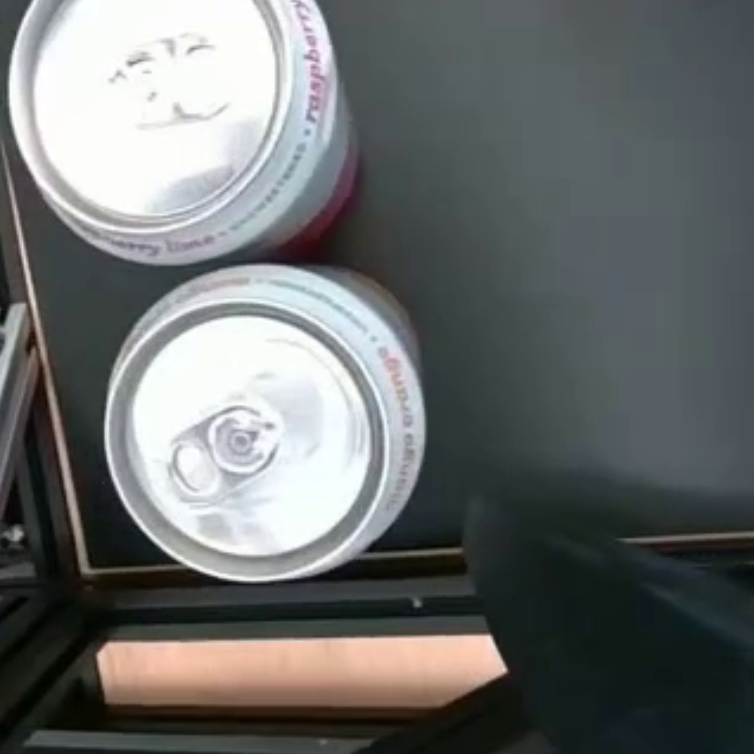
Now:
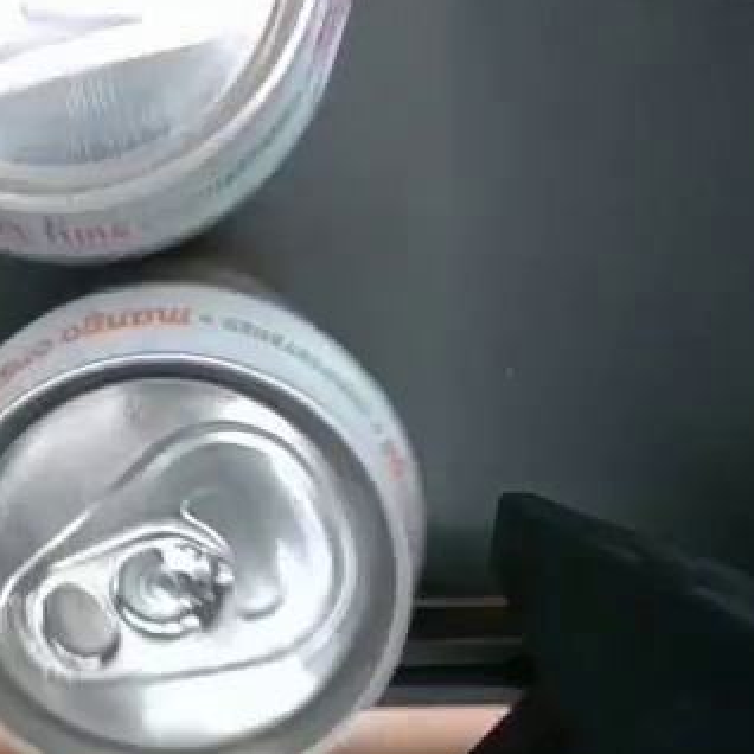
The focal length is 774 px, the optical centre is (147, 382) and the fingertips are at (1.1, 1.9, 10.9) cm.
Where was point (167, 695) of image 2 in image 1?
[254, 515]
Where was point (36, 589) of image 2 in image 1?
[166, 449]
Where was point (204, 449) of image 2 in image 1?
[260, 357]
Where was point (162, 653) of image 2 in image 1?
[246, 486]
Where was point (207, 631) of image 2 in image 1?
[272, 470]
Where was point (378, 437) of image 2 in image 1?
[373, 344]
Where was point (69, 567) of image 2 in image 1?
[183, 434]
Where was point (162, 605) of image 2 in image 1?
[242, 453]
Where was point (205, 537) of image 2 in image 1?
[262, 407]
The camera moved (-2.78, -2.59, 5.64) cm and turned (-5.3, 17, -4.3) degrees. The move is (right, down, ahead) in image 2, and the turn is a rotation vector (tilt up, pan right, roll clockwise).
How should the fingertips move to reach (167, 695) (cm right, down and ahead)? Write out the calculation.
Match in image 1: (254, 515)
Lens distortion: small
Without the rotation = (254, 515) rotated by (5.3, -17, 4.3) degrees = (15, 441)
Disparity in y = 441 - 695 = -254 px
Pixels from centre = 441 - 382 = 59 px
Depth = (focal length * move down - pixels from centre * move ahead) / disparity = (774 * (-2.59) - 59 * 5.64) / (-254) = (-2004.66 - 332.76) / (-254) = -2337.42 / (-254) = 9.2 cm
Right of the camera = (x - centre x) * depth / focal length = (167 - 147) * 9.2 / 774 = 0.2 cm
Down from the camera = (y - centre y) * depth / focal length = (695 - 382) * 9.2 / 774 = 3.7 cm
From the fingertips = (right, down, depth) - fingertips = (0.2, 3.7, 9.2) - (1.1, 1.9, 10.9) = (-0.9, 1.8, -1.7) cm
Is that point where the fingertips would close? maybe
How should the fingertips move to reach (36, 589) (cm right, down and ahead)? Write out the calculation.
Match in image 1: (166, 449)
Lens distortion: small
Without the rotation = (166, 449) rotated by (5.3, -17, 4.3) degrees = (-71, 370)
Disparity in y = 370 - 589 = -219 px
Pixels from centre = 370 - 382 = -12 px
Depth = (focal length * move down - pixels from centre * move ahead) / disparity = (774 * (-2.59) - (-12) * 5.64) / (-219) = (-2004.66 - (-67.68)) / (-219) = -1936.98 / (-219) = 8.8 cm
Right of the camera = (x - centre x) * depth / focal length = (36 - 147) * 8.8 / 774 = -1.3 cm
Down from the camera = (y - centre y) * depth / focal length = (589 - 382) * 8.8 / 774 = 2.4 cm
From the fingertips = (right, down, depth) - fingertips = (-1.3, 2.4, 8.8) - (1.1, 1.9, 10.9) = (-2.4, 0.5, -2.1) cm
Is that point where the fingertips would close? maybe
